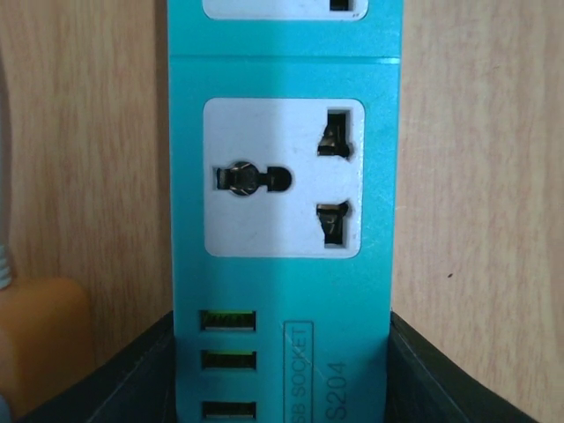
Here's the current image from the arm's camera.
<question>I'm trying to figure out if the spot at pixel 275,89 or the spot at pixel 165,125 is closer to the camera. Which?</question>
<answer>spot at pixel 275,89</answer>
<question>Would you say the white socket at 282,176 sits under 16 cm away from the camera? Return a boolean.</question>
<answer>True</answer>
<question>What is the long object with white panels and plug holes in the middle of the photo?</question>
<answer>a power strip</answer>
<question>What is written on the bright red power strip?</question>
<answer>The power strip is teal, not red, and the text on it includes "SOCKET" and "S204".</answer>
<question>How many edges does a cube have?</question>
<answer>twelve</answer>
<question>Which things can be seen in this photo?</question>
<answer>teal power strip, orange object, dark gripper fingers, wooden surface</answer>
